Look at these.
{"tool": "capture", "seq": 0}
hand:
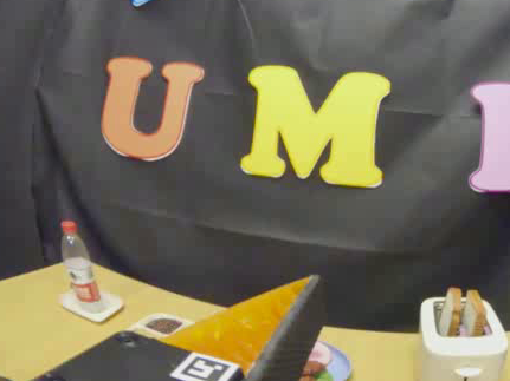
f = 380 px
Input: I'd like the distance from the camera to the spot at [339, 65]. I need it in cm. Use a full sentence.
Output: The depth of the spot at [339, 65] is 83.8 cm.
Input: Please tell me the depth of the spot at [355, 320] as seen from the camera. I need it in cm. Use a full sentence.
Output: The z-distance from the camera to the spot at [355, 320] is 87.9 cm.
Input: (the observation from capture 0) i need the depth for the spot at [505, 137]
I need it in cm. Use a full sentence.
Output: Relative to the camera, the spot at [505, 137] sits at a depth of 71.4 cm.
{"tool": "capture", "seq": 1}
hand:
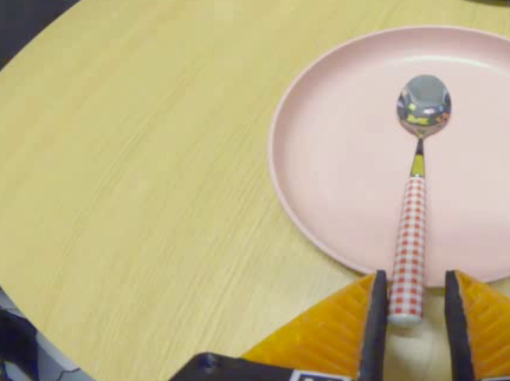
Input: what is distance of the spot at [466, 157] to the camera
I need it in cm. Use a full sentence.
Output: The spot at [466, 157] appears at a camera distance of 20.0 cm.
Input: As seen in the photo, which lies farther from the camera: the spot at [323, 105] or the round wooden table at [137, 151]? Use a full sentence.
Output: Comparing the round wooden table at [137, 151] and the spot at [323, 105], the more distant object is the round wooden table at [137, 151].
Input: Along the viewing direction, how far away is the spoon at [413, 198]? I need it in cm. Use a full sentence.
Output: The spoon at [413, 198] lies at roughly 18.5 cm from the camera.
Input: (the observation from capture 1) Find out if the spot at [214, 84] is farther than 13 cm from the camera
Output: yes
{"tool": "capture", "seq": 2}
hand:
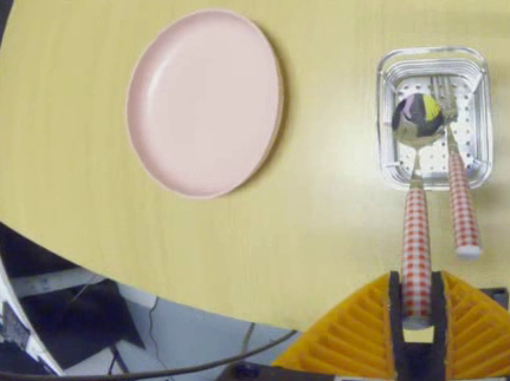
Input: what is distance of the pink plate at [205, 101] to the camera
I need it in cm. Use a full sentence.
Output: Measured from the camera, the pink plate at [205, 101] is 41.8 cm away.
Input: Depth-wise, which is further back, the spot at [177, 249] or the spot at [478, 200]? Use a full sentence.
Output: In terms of distance to the camera, between the spot at [177, 249] and the spot at [478, 200] the larger belongs to the spot at [177, 249].
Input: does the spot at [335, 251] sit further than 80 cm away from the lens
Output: no
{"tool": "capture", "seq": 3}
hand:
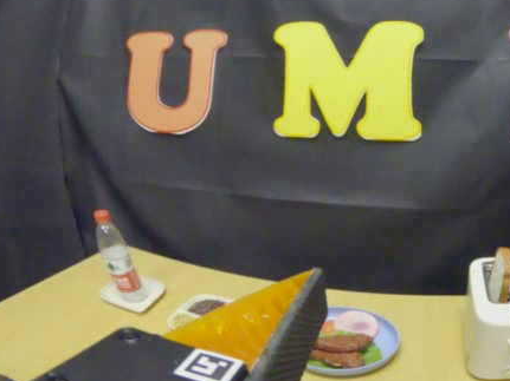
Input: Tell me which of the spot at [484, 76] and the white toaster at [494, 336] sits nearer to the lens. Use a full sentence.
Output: For the spot at [484, 76] versus the white toaster at [494, 336], closer to the camera is the white toaster at [494, 336].
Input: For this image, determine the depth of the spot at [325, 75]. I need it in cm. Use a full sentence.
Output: Seen from the camera, the spot at [325, 75] lies at a depth of 80.3 cm.
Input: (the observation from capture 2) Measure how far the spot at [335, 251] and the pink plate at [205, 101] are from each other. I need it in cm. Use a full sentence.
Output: Taking depth into account, the spot at [335, 251] and the pink plate at [205, 101] are 22.7 cm apart.
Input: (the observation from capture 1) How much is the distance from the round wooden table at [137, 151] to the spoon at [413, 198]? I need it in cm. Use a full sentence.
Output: The 3D distance between the round wooden table at [137, 151] and the spoon at [413, 198] comes to 22.0 cm.
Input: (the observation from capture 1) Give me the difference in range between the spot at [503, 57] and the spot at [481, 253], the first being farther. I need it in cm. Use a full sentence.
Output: Behind the spot at [481, 253], at a greater camera distance, sits the spot at [503, 57], by 4.7 cm.
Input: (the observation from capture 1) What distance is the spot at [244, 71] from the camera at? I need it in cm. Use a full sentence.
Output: The distance between the camera and the spot at [244, 71] comes out to 31.9 cm.
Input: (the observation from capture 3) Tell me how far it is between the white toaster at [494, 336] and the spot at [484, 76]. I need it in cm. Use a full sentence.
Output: In the real scene, the white toaster at [494, 336] and the spot at [484, 76] are separated by 60.8 cm, point to point.
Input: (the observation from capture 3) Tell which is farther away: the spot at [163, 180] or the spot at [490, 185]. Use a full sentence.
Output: For the spot at [163, 180] versus the spot at [490, 185], the deeper object is the spot at [163, 180].
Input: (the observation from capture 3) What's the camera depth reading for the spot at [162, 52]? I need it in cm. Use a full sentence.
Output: Relative to the camera, the spot at [162, 52] sits at a depth of 96.5 cm.
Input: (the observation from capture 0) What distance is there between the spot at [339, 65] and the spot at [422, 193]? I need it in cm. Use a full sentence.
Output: The actual distance between the spot at [339, 65] and the spot at [422, 193] is close to 39.7 cm.
